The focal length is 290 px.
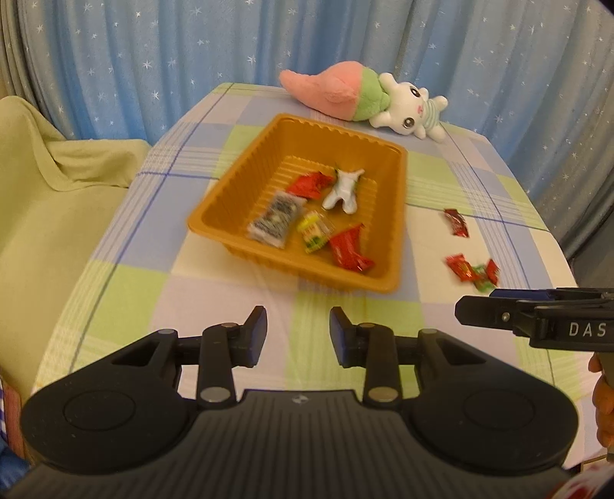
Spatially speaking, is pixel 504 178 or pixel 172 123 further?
pixel 172 123

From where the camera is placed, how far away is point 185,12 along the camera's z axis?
0.561m

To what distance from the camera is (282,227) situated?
336 millimetres

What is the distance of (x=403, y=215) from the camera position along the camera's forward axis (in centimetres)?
31.2

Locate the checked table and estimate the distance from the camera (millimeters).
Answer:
(126, 276), 292 millimeters

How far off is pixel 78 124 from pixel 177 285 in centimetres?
106.2

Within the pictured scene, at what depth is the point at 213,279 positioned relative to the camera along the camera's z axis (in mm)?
307

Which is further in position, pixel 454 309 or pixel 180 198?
pixel 180 198

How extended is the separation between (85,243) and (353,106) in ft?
2.698

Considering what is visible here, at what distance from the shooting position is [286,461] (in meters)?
0.041

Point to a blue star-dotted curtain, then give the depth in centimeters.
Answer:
(191, 57), 68.0 centimeters

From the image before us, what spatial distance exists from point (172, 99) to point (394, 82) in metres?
0.689

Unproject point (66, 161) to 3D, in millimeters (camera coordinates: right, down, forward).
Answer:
(-887, -311, 783)

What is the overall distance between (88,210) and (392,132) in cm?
95.4

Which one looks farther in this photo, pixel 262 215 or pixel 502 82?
pixel 502 82

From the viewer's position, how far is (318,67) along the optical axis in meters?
0.727

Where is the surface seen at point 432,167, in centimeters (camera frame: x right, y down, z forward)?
(26.3, -15.1, 51.4)

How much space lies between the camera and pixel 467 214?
0.433 meters

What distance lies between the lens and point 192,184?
402 millimetres
